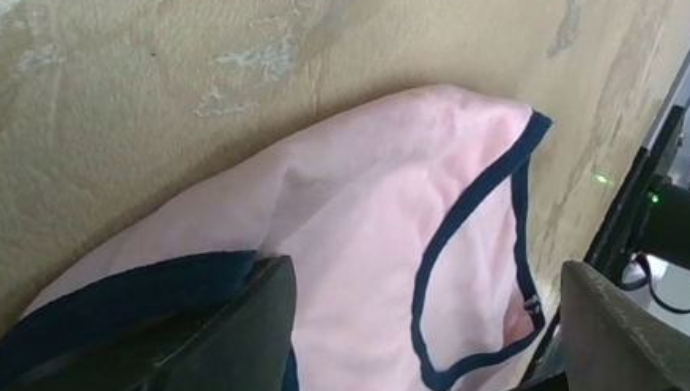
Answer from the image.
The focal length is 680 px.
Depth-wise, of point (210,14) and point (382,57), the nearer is point (210,14).
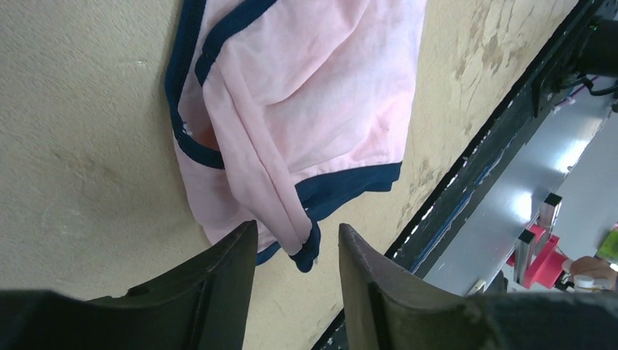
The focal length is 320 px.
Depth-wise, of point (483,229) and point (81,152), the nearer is point (81,152).
